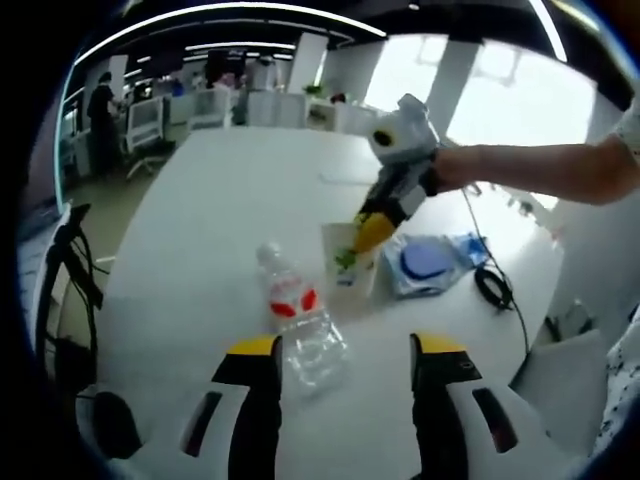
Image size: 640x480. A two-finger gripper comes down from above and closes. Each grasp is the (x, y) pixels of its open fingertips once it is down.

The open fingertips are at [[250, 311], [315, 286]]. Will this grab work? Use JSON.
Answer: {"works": true}

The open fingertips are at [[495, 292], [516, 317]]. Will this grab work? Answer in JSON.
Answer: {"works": true}

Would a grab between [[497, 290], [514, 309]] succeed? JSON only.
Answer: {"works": true}

